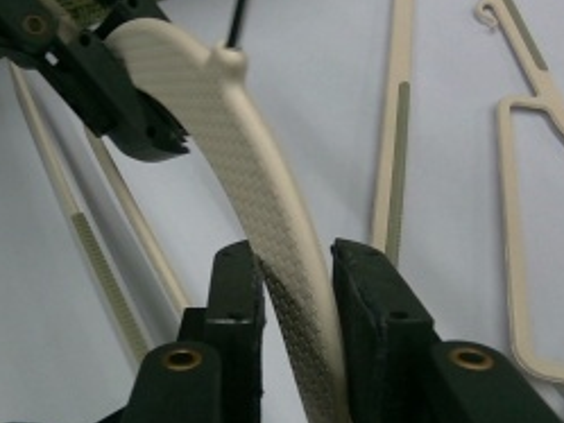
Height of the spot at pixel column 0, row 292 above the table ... 0.0 centimetres
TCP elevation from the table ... 9.1 centimetres
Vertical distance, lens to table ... 19.0 centimetres
